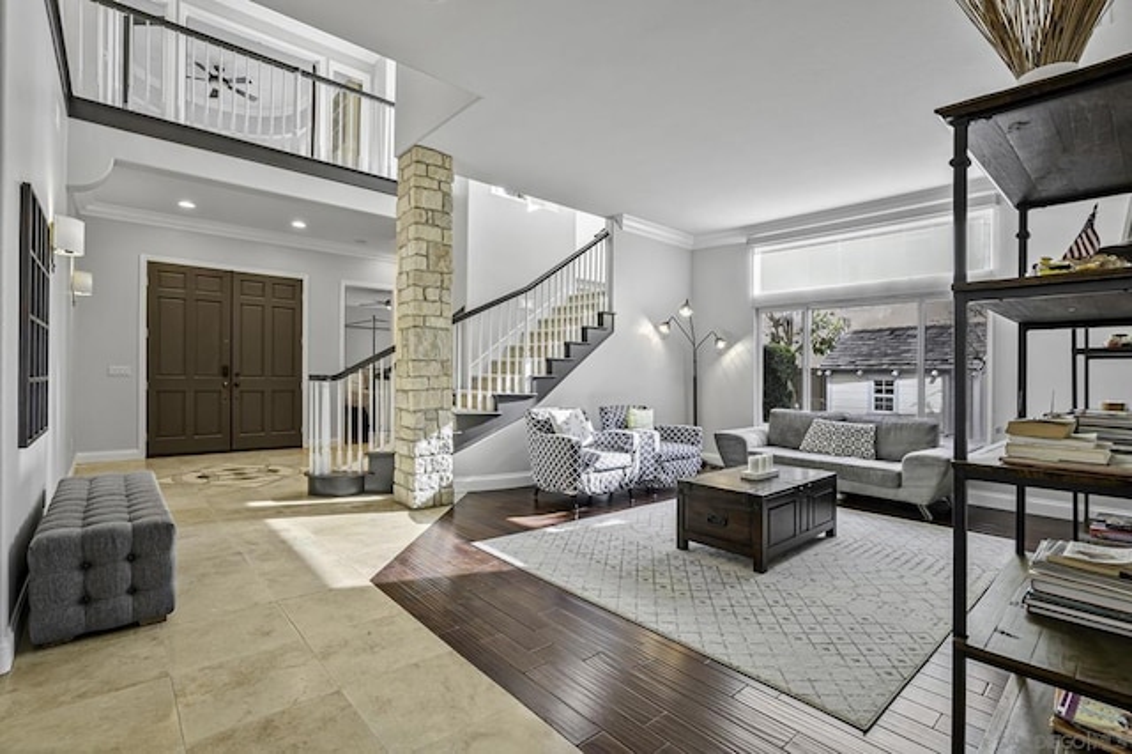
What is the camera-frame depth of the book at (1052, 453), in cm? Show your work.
Edges: (1005, 451), (1110, 459)
True size across the line of sight: about 24.7 cm
Size in pixels = sqrt((1110 - 1005)^2 + (459 - 451)^2) = 105 px
Focal length: about 560 px
Distance = focal length * true size / size in pixels = 560 * 24.7 / 105 = 131.7 cm
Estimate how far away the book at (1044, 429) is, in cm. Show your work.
Edges: (1005, 428), (1075, 428)
True size across the line of sight: about 17.2 cm
Size in pixels = 1075 - 1005 = 70 px
Distance = focal length * true size / size in pixels = 560 * 17.2 / 70 = 137.6 cm
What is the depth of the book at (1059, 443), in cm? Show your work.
Edges: (1007, 443), (1109, 443)
True size across the line of sight: about 24.3 cm
Size in pixels = 1109 - 1007 = 102 px
Distance = focal length * true size / size in pixels = 560 * 24.3 / 102 = 133.4 cm
